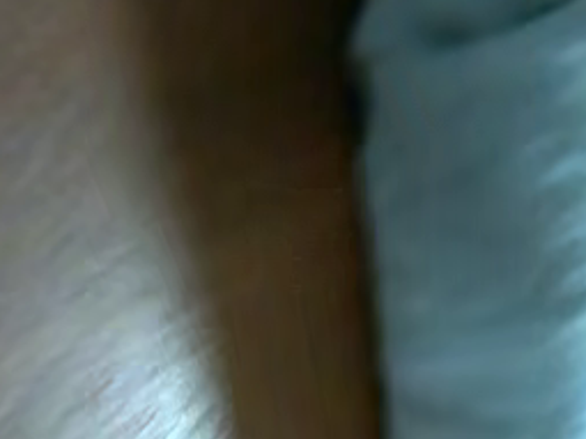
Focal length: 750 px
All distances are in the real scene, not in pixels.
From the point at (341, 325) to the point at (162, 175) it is 5 centimeters.
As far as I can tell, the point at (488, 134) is 11 centimeters from the camera.
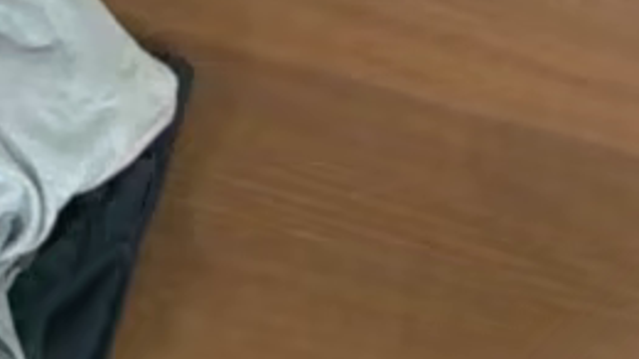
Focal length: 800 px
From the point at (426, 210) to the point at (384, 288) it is 5 centimeters.
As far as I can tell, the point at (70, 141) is 36 centimeters from the camera.
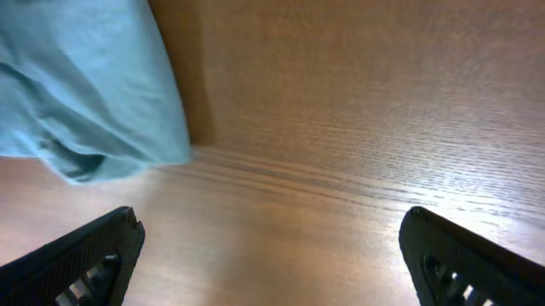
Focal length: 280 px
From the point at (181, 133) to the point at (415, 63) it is 19 centimeters.
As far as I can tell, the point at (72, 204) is 35 centimeters from the camera.
